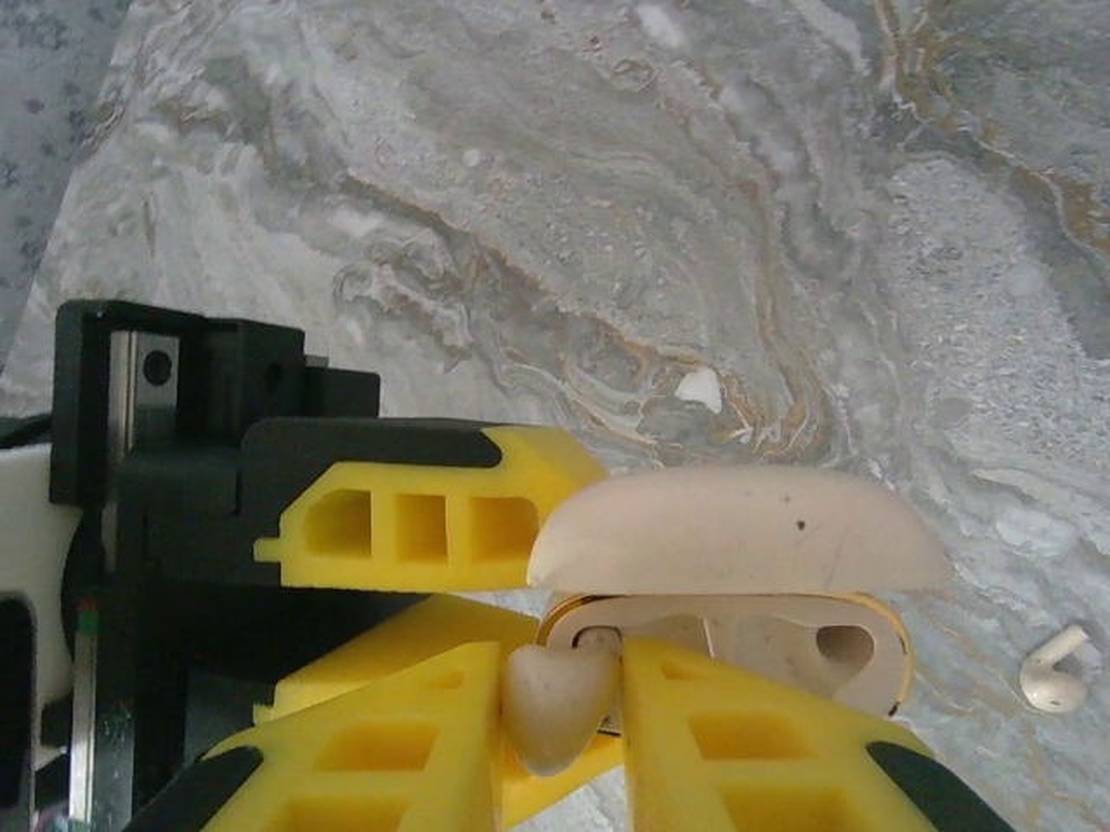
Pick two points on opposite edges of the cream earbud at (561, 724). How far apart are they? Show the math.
Real span ≈ 1.4 cm
Endpoints: (561, 649), (561, 770)
Span in pixels = 770 - 649 = 121 px
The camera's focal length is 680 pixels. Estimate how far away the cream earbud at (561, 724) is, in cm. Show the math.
Distance from the camera = focal length * real span / span in pixels = 680 * 1.4 / 121 = 7.9 cm
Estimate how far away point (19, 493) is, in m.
0.105
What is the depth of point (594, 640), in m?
0.095
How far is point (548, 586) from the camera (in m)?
0.084
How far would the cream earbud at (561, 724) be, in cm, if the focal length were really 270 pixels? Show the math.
Distance from the camera = focal length * real span / span in pixels = 270 * 1.4 / 121 = 3.1 cm
